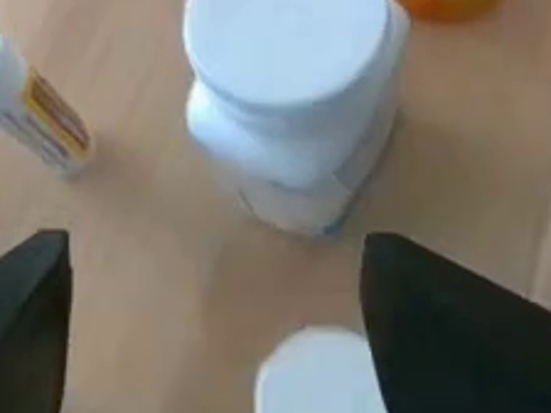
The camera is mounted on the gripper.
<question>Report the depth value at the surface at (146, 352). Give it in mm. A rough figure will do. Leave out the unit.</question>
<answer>221</answer>
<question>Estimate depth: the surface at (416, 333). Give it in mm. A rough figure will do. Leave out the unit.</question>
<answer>93</answer>
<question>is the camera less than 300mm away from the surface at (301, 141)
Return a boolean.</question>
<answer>true</answer>
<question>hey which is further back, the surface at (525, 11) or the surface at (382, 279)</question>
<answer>surface at (525, 11)</answer>
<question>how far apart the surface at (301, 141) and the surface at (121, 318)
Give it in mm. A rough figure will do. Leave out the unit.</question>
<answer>88</answer>
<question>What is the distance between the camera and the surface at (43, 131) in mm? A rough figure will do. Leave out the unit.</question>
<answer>208</answer>
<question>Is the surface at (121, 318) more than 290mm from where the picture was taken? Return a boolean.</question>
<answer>false</answer>
